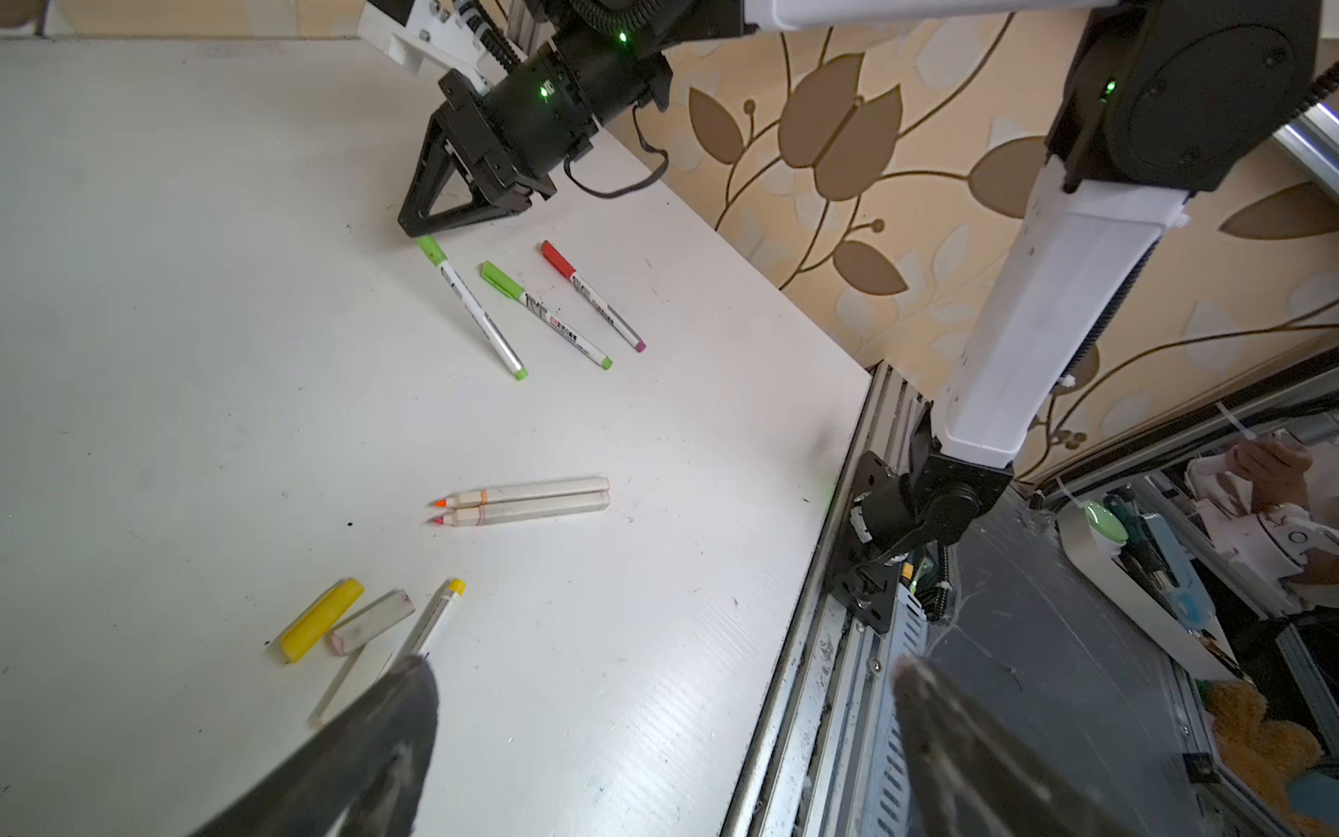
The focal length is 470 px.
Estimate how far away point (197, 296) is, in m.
0.303
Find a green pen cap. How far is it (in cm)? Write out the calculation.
Pixel: (499, 280)
Edge pixels: (482, 265), (520, 297)
Apparent size = √((520 − 482)² + (297 − 265)²) = 50 px
Real size ≈ 4.2 cm
Distance = focal length × real size / apparent size = 470 × 4.2 / 50 = 39.5 cm
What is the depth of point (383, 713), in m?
0.077
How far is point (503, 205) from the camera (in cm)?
32.1
